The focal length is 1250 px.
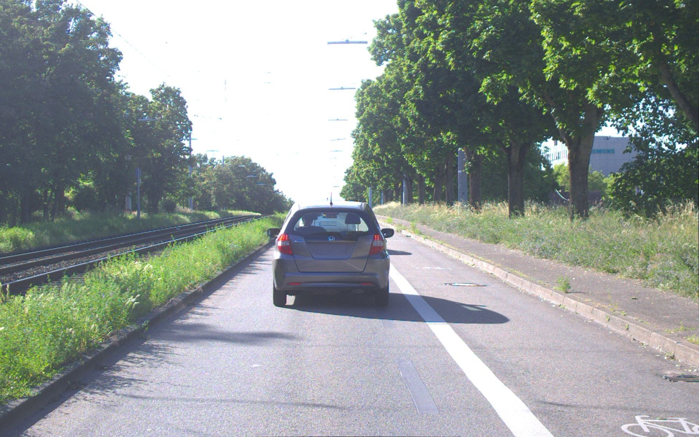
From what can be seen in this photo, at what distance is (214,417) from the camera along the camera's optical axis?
338 inches

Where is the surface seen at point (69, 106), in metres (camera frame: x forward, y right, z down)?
(64.41, -14.32, -5.53)

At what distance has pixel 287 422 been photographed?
854 cm

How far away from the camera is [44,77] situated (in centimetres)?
6104

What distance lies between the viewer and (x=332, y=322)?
1536 centimetres

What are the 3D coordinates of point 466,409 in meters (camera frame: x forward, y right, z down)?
(9.03, 0.86, 1.41)

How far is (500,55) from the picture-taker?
30.9 metres

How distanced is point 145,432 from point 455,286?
14.0 metres

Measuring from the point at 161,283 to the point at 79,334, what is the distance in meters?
4.98

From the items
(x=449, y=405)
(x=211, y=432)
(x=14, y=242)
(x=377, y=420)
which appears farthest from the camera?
(x=14, y=242)

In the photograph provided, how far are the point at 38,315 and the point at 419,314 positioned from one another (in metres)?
5.76

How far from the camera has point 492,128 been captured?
1690 inches

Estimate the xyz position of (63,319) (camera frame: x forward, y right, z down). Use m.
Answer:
(10.60, -2.41, 0.89)

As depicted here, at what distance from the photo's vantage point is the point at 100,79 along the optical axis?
7383cm

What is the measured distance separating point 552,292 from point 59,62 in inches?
1947

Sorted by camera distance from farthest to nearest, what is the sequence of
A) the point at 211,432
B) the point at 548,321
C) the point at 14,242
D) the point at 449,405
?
the point at 14,242 → the point at 548,321 → the point at 449,405 → the point at 211,432

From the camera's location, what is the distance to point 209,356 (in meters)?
12.0

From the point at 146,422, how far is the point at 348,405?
5.37 ft

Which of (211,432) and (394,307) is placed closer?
(211,432)

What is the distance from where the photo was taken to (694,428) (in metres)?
8.50

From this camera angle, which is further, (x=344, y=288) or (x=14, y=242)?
(x=14, y=242)

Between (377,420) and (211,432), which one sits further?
(377,420)

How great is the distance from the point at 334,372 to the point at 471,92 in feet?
107
